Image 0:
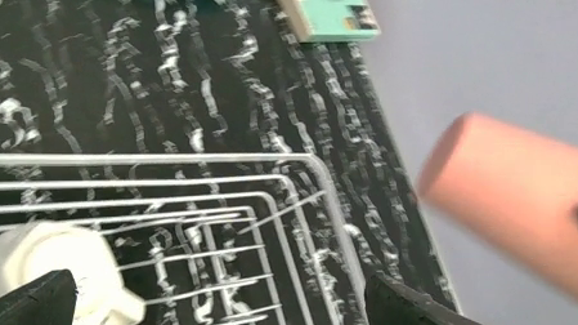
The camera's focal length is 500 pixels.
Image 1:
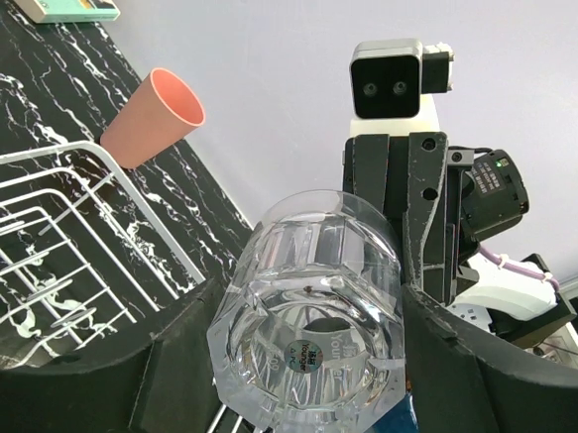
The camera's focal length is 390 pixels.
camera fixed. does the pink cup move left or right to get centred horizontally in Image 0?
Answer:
left
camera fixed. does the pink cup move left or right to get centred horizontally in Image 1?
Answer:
right
